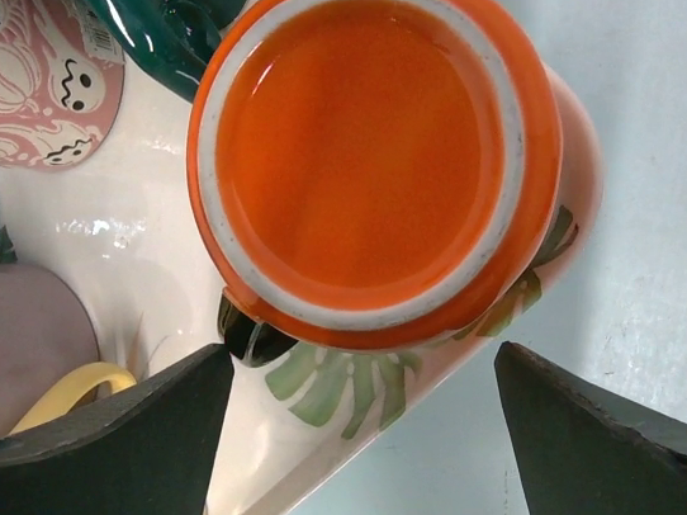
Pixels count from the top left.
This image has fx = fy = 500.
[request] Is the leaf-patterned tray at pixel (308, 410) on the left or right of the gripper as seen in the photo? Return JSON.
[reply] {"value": "left"}
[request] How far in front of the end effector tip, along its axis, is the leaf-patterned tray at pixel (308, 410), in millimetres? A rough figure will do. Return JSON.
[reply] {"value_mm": 13}
